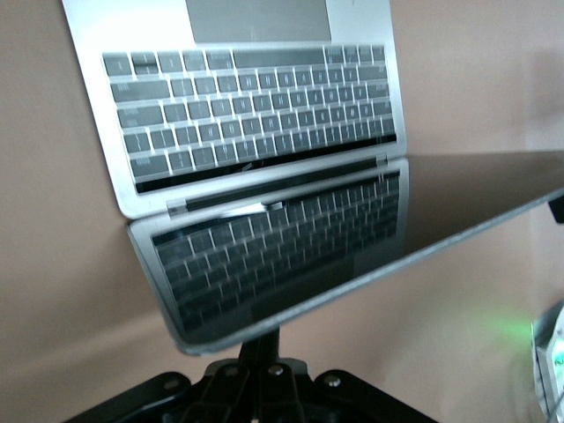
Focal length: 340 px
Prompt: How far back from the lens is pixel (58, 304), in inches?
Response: 9.5 in, roughly.

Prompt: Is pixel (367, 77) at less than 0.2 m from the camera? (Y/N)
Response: N

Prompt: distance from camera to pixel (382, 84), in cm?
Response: I'd say 36.3 cm.

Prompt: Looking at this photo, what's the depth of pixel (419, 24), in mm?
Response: I'd say 386 mm.

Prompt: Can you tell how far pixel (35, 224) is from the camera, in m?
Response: Estimated at 0.231 m.

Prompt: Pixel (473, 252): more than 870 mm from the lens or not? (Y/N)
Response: N

